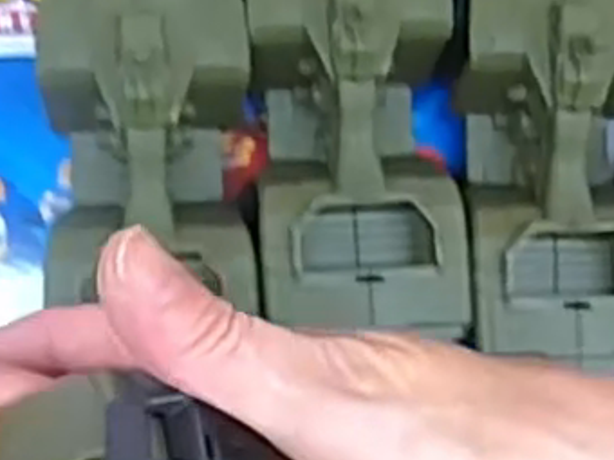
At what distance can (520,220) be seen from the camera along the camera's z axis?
0.469m

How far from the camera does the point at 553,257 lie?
490 mm

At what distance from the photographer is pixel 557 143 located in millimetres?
471

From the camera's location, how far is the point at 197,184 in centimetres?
49.2

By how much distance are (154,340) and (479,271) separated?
0.253 metres

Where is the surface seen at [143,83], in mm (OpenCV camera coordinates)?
(-59, -53, 439)

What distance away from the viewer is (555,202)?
473 mm

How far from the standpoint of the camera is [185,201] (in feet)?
1.605

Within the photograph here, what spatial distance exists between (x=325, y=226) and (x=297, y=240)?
31 mm

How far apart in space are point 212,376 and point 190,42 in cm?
24.2

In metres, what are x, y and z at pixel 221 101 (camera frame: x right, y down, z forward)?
(-0.033, -0.050, 0.471)

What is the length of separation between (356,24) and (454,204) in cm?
7.7

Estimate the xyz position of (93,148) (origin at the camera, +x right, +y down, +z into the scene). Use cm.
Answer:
(-8.6, -3.3, 48.9)

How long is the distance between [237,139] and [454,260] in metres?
0.116

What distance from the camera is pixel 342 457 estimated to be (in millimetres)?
223

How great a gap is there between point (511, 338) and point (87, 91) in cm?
18.5

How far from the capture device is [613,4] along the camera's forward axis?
0.470m

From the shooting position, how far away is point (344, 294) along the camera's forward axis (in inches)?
17.96
